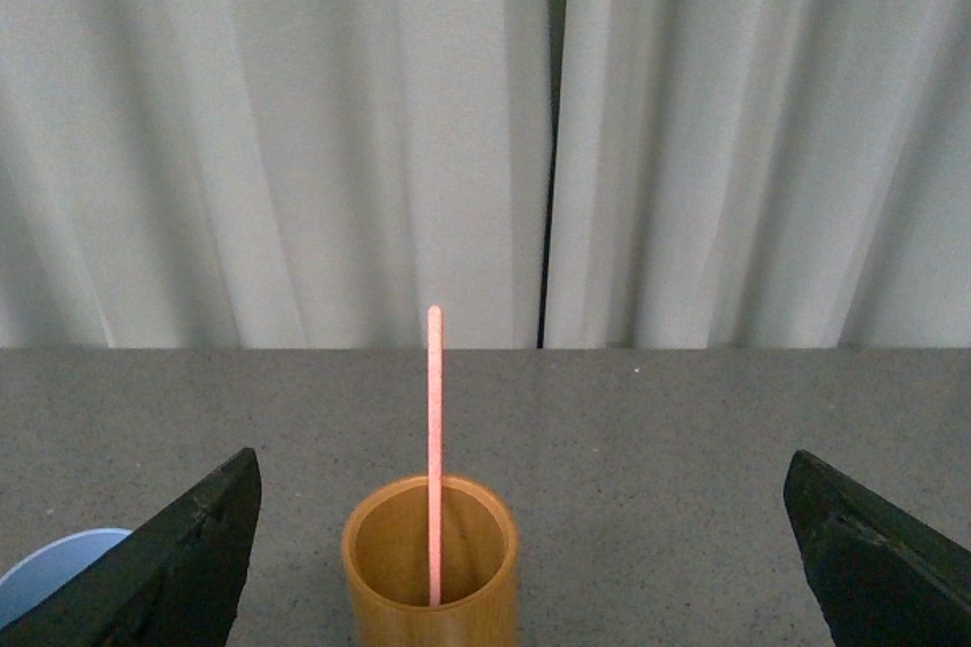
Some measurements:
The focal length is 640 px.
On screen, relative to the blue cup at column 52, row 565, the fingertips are higher.
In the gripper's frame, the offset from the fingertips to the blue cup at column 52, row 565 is 0.214 m left, 0.196 m down and 0.139 m forward.
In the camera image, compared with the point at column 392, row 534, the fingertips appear higher.
